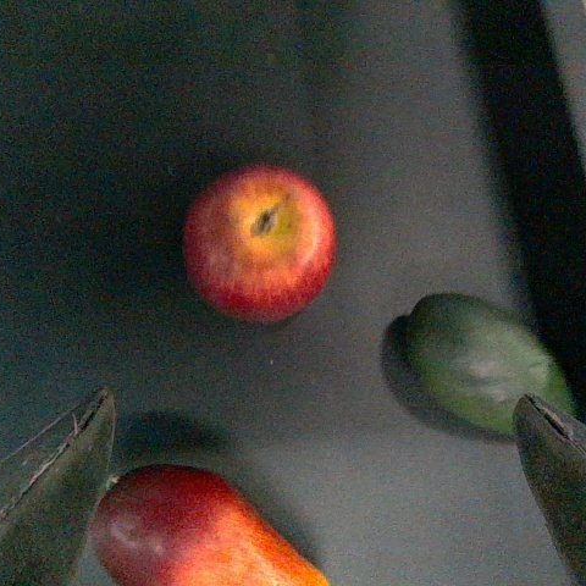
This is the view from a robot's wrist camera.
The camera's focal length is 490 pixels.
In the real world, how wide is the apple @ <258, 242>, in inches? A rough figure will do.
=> roughly 3 in
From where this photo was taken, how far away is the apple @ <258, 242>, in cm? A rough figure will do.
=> roughly 22 cm
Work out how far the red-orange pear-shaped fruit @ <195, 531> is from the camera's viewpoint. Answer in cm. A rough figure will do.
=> roughly 20 cm
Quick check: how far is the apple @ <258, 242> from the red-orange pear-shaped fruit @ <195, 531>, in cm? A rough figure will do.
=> roughly 13 cm
